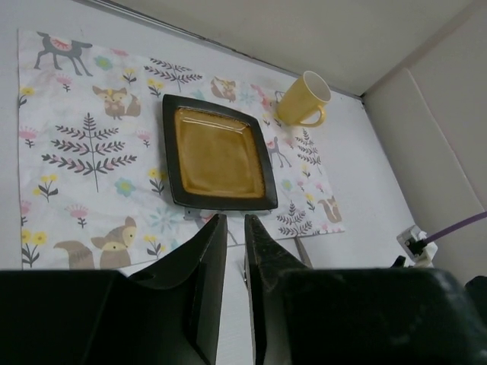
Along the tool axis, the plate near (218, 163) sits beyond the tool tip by 27 centimetres.
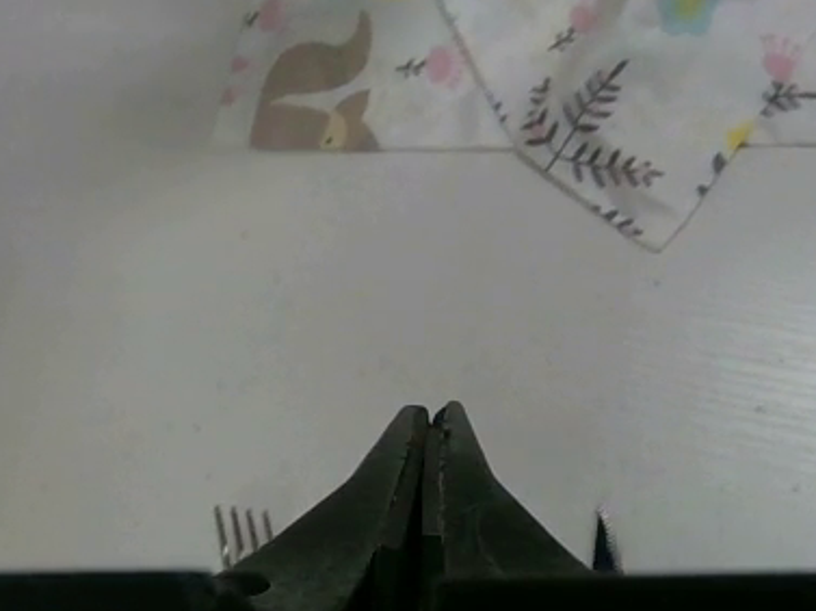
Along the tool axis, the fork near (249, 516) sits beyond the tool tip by 7 centimetres.
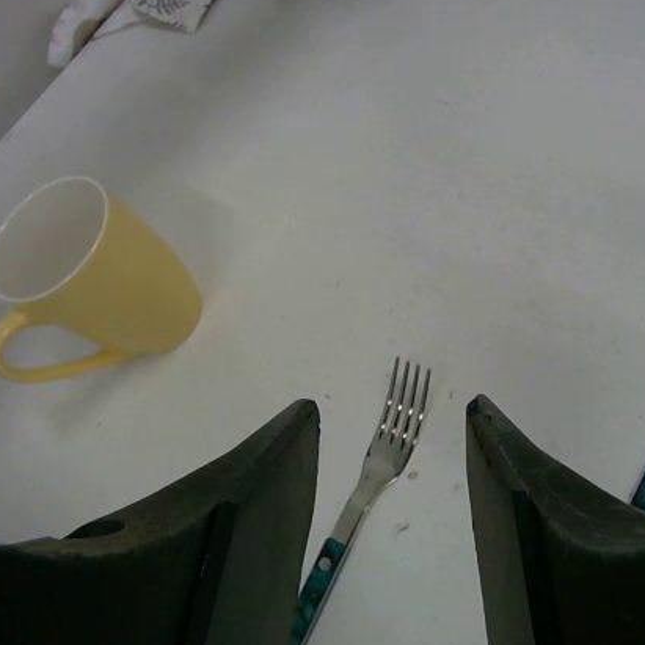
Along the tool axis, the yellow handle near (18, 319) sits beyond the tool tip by 14 centimetres.
